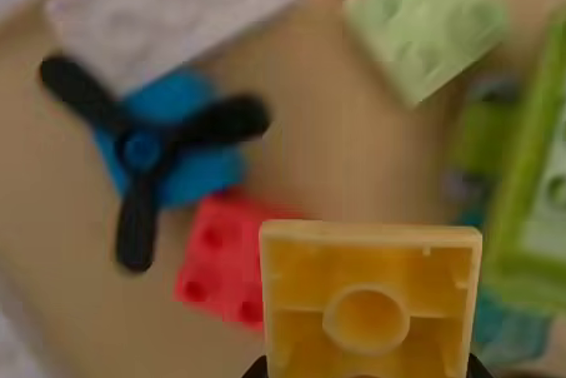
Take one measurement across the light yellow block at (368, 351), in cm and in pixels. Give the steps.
Physical size ≈ 3.1 cm
Edges: (268, 347), (467, 355)
Size in pixels = sqrt((467 - 268)^2 + (355 - 347)^2) = 199 px
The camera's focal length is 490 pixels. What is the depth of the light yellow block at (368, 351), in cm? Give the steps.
Depth = focal length * physical size / size in pixels = 490 * 3.1 / 199 = 7.6 cm
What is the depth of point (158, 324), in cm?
16.4
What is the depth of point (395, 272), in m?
0.074
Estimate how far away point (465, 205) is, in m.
0.141
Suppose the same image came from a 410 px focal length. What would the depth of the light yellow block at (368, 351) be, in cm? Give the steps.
Depth = focal length * physical size / size in pixels = 410 * 3.1 / 199 = 6.4 cm
